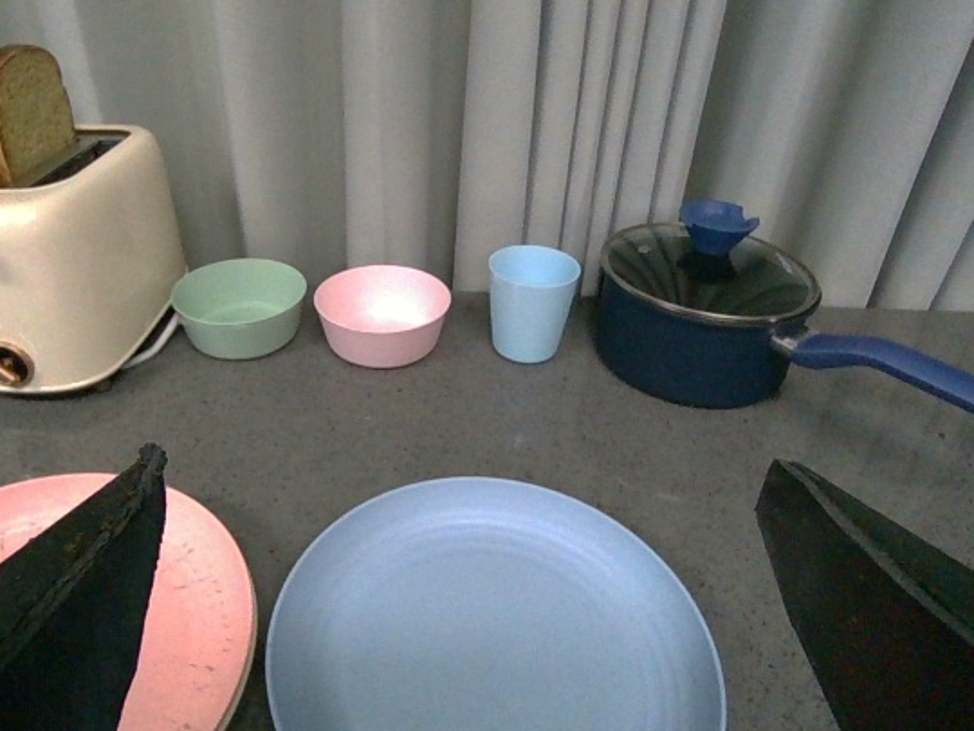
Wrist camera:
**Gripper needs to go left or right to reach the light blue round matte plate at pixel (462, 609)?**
right

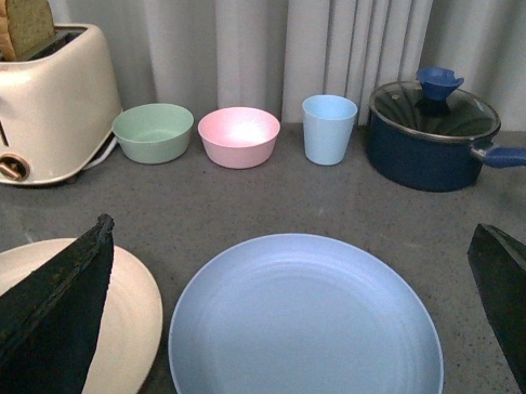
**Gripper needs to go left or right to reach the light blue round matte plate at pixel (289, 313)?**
right

